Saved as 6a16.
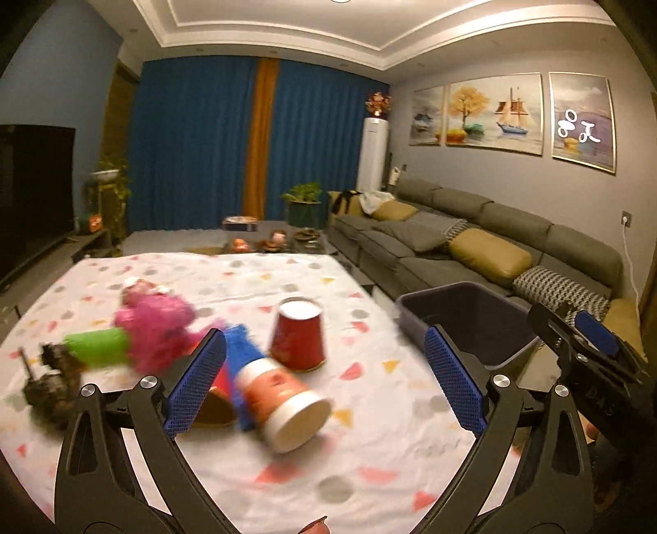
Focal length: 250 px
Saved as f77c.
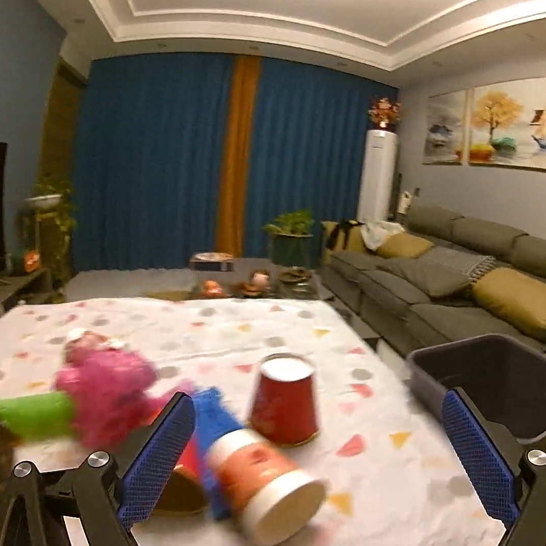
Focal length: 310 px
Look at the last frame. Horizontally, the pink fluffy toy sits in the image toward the left.
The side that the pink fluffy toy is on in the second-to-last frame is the left.
